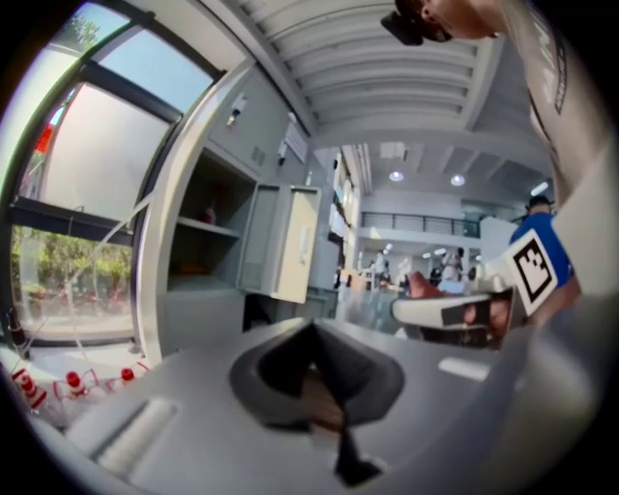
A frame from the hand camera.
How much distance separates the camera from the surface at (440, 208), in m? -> 5.121 m
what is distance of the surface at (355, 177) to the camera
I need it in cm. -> 544.6 cm
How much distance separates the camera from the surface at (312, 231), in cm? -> 50.0 cm
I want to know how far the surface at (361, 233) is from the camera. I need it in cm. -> 641.7 cm
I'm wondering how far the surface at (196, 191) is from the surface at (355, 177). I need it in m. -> 6.019 m
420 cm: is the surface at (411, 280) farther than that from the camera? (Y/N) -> N
